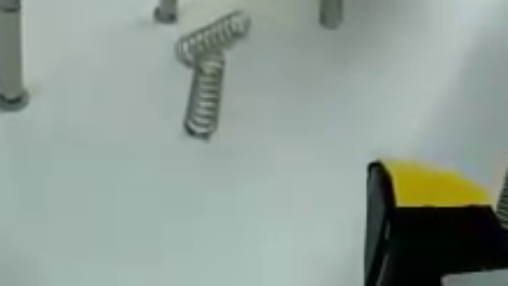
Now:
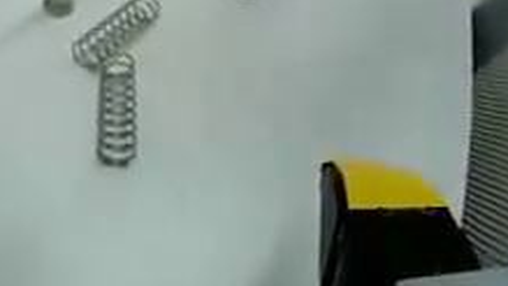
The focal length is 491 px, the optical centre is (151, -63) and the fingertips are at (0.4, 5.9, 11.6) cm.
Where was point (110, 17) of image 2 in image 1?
[208, 26]
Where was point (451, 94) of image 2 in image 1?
[500, 119]
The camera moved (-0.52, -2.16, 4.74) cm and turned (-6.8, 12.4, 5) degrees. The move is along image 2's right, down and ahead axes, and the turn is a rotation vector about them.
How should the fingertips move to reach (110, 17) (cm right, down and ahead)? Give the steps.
Match in image 1: (208, 26)
Lens distortion: small
Without the rotation = (208, 26) rotated by (6.8, -12.4, -5) degrees = (106, -34)
Disparity in y = -34 - 17 = -51 px
Pixels from centre = -34 - (-63) = 29 px
Depth = (focal length * move down - pixels from centre * move ahead) / disparity = (491 * (-2.16) - 29 * 4.74) / (-51) = (-1060.56 - 137.46) / (-51) = -1198.02 / (-51) = 23.5 cm
Right of the camera = (x - centre x) * depth / focal length = (110 - 151) * 23.5 / 491 = -2.0 cm
Down from the camera = (y - centre y) * depth / focal length = (17 - (-63)) * 23.5 / 491 = 3.8 cm
Offset = (right, down, depth) - fingertips = (-2.0, 3.8, 23.5) - (0.4, 5.9, 11.6) = (-2.4, -2.1, 11.9) cm
Is that point where the fingertips would close? no
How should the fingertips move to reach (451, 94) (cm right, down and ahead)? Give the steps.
Match in image 1: (500, 119)
Lens distortion: too large to triangulate
Depth by eye ≈ 23.0 cm
Right of the camera ≈ 16.9 cm
Down from the camera ≈ 8.8 cm
Offset = (right, down, depth) - fingertips = (16.9, 8.8, 23.0) - (0.4, 5.9, 11.6) = (16.5, 2.9, 11.4) cm
Is that point where the fingertips would close? no
